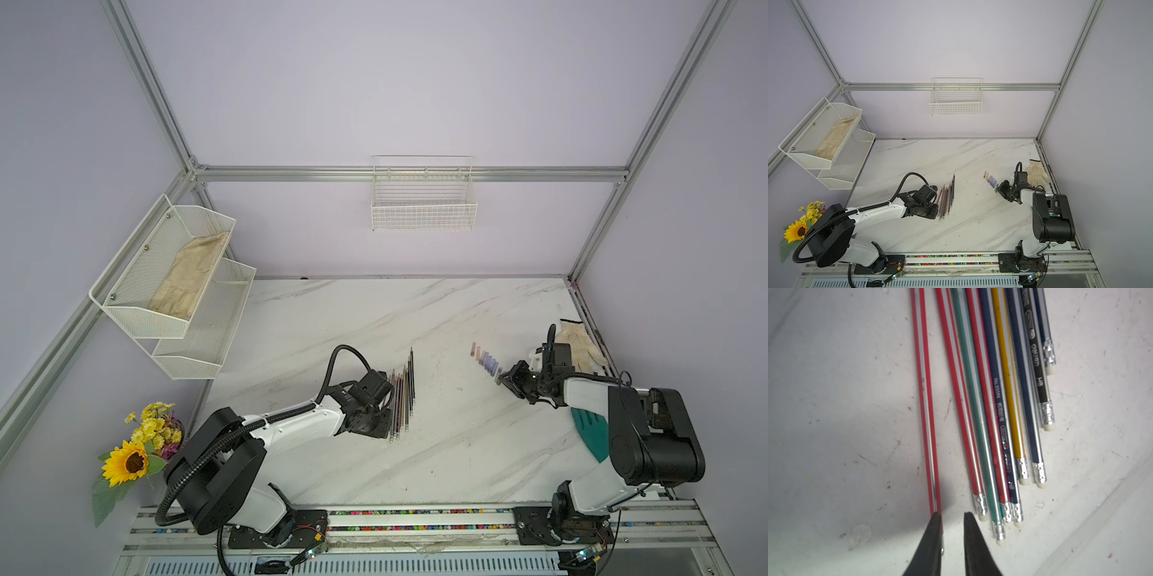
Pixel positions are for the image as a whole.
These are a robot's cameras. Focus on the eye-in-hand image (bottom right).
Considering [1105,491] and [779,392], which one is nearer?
[779,392]

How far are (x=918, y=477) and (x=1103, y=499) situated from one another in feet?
0.509

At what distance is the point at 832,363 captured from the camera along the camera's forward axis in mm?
83

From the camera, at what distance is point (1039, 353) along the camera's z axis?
0.336 feet

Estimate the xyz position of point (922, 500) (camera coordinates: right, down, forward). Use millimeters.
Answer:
(-25, 42, 106)

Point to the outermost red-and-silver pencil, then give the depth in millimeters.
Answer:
(927, 407), 98 millimeters

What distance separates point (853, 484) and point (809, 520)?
0.031 m

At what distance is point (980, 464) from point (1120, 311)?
142 mm

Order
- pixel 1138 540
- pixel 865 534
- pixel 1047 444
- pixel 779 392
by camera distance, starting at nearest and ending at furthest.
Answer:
pixel 779 392 < pixel 865 534 < pixel 1047 444 < pixel 1138 540

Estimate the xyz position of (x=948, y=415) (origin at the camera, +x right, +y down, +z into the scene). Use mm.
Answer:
(-8, -10, 102)

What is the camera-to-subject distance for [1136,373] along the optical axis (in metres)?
0.130

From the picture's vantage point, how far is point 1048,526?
0.134 metres

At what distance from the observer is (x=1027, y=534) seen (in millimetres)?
131

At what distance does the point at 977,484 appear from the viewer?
0.354ft

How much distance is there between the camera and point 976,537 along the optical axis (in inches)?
2.91

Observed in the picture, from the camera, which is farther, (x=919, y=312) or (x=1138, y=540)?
(x=1138, y=540)

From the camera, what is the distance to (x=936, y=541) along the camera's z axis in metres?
0.072

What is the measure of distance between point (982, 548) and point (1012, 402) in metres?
0.076
